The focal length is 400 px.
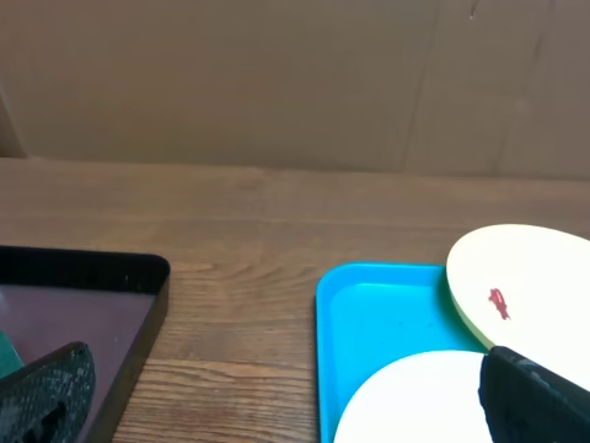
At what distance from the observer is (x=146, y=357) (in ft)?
0.956

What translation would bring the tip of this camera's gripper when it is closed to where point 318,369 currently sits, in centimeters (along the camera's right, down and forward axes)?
(1.9, 6.7, 17.8)

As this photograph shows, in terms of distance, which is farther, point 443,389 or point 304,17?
point 304,17

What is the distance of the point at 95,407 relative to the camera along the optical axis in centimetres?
25.7

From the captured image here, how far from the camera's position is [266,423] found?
0.256 metres

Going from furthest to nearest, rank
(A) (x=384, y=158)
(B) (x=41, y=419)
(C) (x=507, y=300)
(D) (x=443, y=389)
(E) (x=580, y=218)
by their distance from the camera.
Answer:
(A) (x=384, y=158)
(E) (x=580, y=218)
(C) (x=507, y=300)
(D) (x=443, y=389)
(B) (x=41, y=419)

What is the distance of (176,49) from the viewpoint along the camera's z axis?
0.538 m

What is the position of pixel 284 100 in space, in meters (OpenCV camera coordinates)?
(-0.015, -0.171, 0.566)

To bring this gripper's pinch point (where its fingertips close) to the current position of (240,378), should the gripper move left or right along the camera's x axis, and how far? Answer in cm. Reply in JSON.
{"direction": "left", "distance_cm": 3.7}

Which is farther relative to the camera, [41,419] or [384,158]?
[384,158]

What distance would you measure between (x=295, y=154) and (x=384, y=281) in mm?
291

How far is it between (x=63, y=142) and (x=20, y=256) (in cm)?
34.6

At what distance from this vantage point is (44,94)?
58.1 centimetres

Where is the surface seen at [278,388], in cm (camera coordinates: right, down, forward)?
(-1.2, 11.7, 27.9)

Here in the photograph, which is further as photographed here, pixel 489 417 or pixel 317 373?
pixel 317 373

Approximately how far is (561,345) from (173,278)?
33.5 cm

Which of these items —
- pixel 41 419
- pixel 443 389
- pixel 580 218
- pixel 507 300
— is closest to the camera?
pixel 41 419

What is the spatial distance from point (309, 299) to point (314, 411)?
11.2 centimetres

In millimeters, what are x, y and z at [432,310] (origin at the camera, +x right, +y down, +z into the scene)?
(120, 78, 352)

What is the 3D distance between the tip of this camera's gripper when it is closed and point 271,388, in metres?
0.202

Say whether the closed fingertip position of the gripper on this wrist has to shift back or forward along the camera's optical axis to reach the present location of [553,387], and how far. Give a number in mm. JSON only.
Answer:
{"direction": "back", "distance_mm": 22}

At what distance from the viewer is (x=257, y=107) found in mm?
574

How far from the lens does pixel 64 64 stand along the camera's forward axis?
556 mm

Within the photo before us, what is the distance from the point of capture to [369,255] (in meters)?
0.425

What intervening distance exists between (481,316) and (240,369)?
18.9 centimetres

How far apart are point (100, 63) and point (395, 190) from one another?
0.450m

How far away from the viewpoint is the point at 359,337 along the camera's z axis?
0.322 meters
